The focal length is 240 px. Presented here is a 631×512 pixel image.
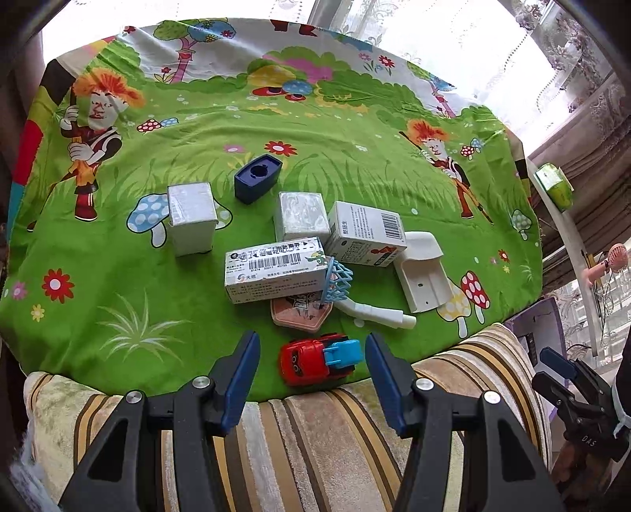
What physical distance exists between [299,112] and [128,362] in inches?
15.69

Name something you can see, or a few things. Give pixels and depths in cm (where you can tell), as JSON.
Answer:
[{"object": "bedsheet", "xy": [355, 157], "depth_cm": 30.8}, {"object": "basketball hoop toy", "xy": [336, 282]}]

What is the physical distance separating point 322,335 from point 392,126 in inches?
16.40

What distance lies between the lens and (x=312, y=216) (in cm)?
19.8

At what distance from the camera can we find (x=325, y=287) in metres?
0.159

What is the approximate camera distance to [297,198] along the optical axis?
0.201m

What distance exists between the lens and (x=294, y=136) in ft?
0.973

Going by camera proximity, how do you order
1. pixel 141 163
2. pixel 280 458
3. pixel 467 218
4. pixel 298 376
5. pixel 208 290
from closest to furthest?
pixel 280 458 → pixel 298 376 → pixel 208 290 → pixel 141 163 → pixel 467 218

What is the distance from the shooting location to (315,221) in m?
0.196

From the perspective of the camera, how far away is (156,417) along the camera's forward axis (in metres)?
0.060

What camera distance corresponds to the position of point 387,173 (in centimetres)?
31.1

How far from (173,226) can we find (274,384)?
5.28 inches

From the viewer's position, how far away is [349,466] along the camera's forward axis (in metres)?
0.098

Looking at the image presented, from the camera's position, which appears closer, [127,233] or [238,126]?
[127,233]

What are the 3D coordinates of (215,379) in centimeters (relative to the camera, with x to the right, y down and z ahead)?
(-3.6, 4.0, 7.9)

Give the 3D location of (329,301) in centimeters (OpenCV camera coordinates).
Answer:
(1.2, 2.1, 16.8)

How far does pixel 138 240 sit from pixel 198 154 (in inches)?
5.11

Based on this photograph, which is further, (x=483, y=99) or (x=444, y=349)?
(x=483, y=99)
